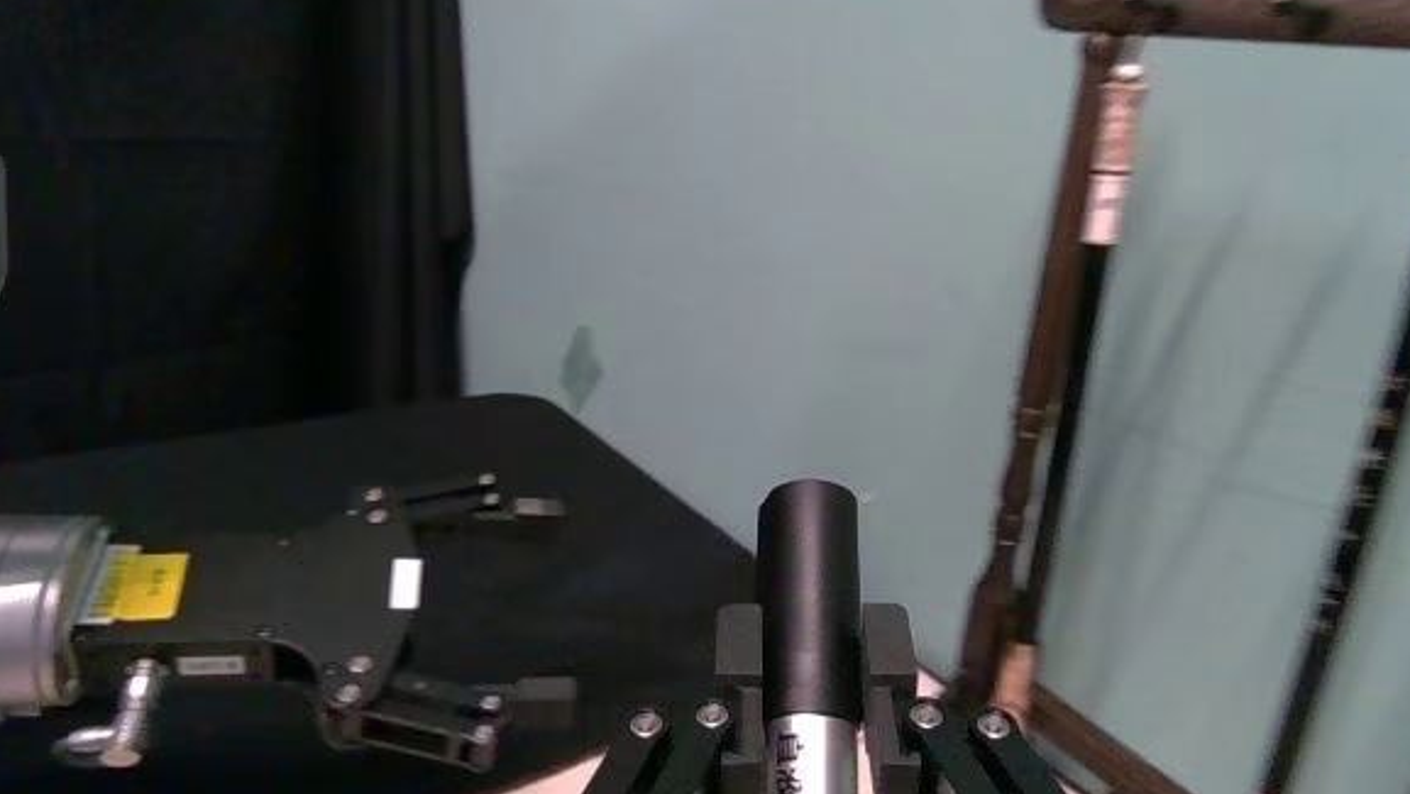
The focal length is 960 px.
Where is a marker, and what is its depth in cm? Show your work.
Position in the image: (810, 585)
Edge pixels: (763, 656), (860, 653)
Size in pixels = √((860 − 763)² + (656 − 653)²) = 97 px
True size ≈ 1.6 cm
Distance = focal length × true size ÷ size in pixels = 960 × 1.6 ÷ 97 = 15.8 cm
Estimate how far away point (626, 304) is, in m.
0.739
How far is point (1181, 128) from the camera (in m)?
0.399
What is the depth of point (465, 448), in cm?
69.9
